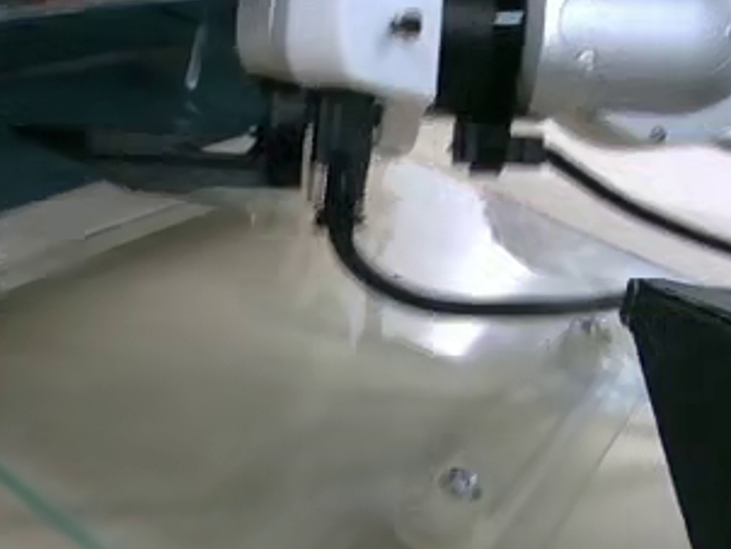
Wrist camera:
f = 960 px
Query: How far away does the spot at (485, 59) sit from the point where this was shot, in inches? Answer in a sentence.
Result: Measured from the camera, the spot at (485, 59) is 9.7 inches away.
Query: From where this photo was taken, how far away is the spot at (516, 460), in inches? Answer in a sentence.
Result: The spot at (516, 460) sits 11.3 inches from the camera.
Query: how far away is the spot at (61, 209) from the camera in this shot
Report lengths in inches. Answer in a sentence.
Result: The distance from the camera to the spot at (61, 209) is 10.0 inches.
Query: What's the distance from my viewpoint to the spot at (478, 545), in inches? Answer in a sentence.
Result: From where the picture was taken, the spot at (478, 545) is about 9.8 inches away.
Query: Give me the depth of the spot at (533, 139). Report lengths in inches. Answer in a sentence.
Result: The spot at (533, 139) has a depth from the camera of 10.7 inches.
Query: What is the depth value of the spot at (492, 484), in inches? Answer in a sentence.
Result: The spot at (492, 484) is at a depth of 10.7 inches.
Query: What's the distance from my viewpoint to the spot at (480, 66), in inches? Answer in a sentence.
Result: In this image, the depth of the spot at (480, 66) is roughly 9.7 inches.
